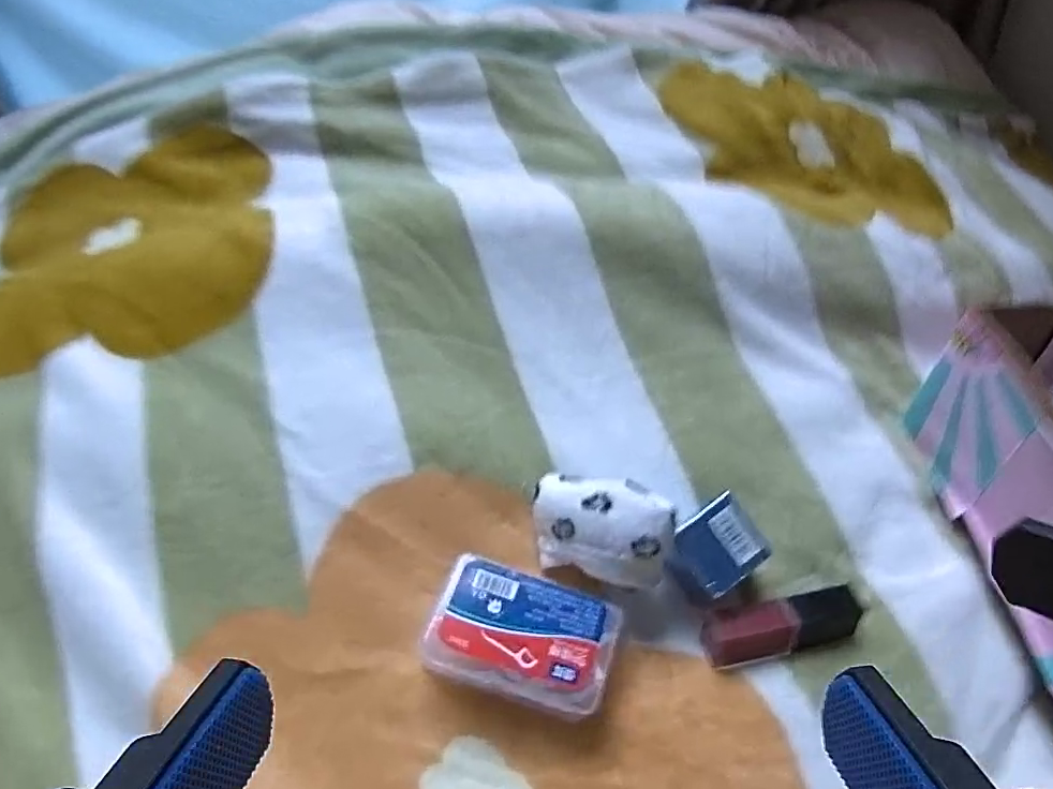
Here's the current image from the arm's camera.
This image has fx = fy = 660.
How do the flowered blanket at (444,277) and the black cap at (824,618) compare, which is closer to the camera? the black cap
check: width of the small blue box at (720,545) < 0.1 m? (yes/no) yes
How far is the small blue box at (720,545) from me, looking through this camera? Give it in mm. ~303 mm
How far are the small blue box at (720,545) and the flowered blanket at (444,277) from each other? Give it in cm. ~21.8 cm
